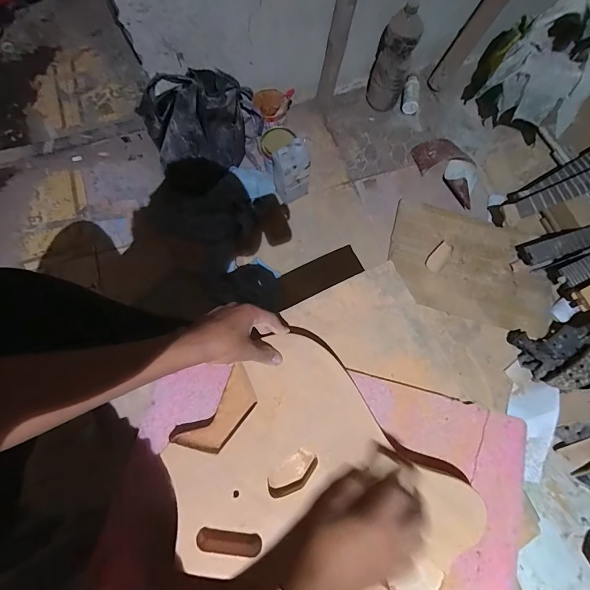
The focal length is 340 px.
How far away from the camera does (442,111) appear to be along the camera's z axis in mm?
1123

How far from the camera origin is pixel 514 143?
1.107 m

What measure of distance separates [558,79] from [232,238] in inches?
38.34

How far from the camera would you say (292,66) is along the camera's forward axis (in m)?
1.027

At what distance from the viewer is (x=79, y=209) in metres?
1.036

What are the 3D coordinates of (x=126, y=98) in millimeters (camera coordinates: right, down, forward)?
(-555, -648, 1121)

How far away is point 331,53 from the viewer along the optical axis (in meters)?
0.984

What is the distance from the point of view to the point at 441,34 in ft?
3.275

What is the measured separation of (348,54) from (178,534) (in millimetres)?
1180

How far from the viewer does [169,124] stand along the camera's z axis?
2.694ft

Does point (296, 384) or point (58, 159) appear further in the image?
point (58, 159)

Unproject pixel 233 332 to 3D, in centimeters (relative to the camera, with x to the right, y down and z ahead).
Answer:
(-7.2, 4.4, 41.0)

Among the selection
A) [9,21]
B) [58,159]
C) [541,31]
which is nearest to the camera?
[541,31]

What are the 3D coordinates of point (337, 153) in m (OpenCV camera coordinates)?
(0.139, -0.456, 1.081)

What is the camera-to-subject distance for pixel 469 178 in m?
1.036

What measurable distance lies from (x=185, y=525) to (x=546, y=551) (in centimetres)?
89.5

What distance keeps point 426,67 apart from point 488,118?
27.4 centimetres

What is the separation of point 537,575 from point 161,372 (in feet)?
3.333

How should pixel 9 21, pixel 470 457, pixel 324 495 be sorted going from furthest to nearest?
pixel 9 21, pixel 470 457, pixel 324 495

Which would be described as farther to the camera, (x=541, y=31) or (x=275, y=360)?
(x=541, y=31)

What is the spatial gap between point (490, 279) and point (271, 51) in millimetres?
913

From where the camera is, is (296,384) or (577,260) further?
(577,260)

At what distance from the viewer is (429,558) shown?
1.392 ft
